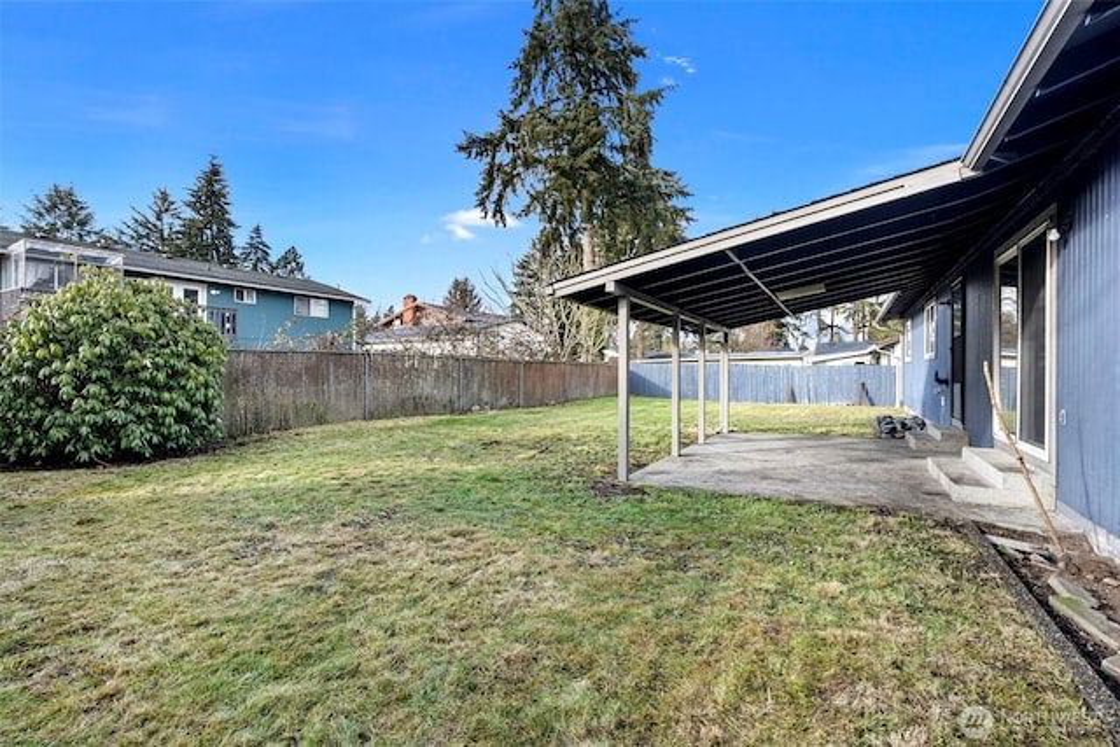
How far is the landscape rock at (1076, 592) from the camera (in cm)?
276.3
